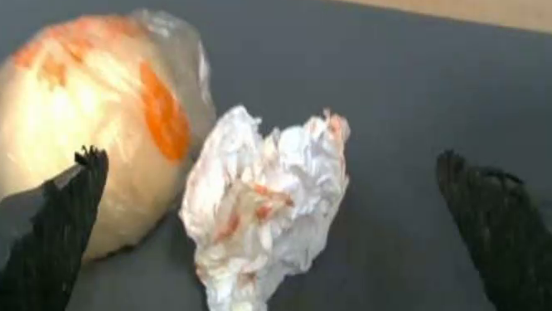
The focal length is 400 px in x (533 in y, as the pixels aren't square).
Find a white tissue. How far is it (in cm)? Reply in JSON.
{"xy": [260, 203], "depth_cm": 12.9}
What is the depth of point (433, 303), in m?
0.17
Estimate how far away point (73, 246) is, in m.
0.10
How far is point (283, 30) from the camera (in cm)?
25.7
